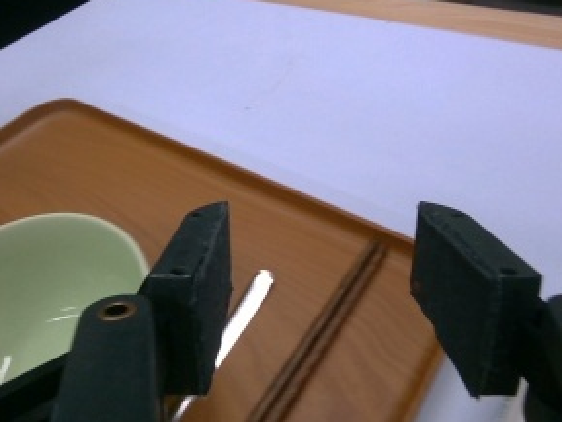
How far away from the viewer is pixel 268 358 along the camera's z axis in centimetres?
19.8

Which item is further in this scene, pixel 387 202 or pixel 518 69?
pixel 518 69

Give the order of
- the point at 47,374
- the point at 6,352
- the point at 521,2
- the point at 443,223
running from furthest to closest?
1. the point at 521,2
2. the point at 6,352
3. the point at 443,223
4. the point at 47,374

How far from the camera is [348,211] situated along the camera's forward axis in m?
0.24

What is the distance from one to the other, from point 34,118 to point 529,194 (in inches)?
15.26

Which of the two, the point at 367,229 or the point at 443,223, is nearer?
the point at 443,223

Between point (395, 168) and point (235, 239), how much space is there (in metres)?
0.11

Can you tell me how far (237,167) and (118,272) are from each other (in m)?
0.11

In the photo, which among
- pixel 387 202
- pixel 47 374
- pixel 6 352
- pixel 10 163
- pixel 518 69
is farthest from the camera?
pixel 10 163

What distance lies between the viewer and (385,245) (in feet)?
0.74

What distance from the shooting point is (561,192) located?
0.773 ft

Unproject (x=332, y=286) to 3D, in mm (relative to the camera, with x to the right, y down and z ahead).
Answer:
(27, 39, 217)

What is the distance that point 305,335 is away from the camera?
20.2 cm

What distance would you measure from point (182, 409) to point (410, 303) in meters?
0.12

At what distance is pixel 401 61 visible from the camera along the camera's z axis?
0.35 meters

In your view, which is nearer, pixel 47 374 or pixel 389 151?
pixel 47 374

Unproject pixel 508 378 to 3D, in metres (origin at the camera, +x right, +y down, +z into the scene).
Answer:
(0.040, 0.029, 0.073)

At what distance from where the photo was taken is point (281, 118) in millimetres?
324

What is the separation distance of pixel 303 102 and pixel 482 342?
0.28 meters

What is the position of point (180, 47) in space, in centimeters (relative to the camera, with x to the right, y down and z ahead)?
(-10.2, -16.6, 43.1)

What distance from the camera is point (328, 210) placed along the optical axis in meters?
0.24

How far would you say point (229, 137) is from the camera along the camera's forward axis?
319 mm

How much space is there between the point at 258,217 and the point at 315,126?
0.311ft
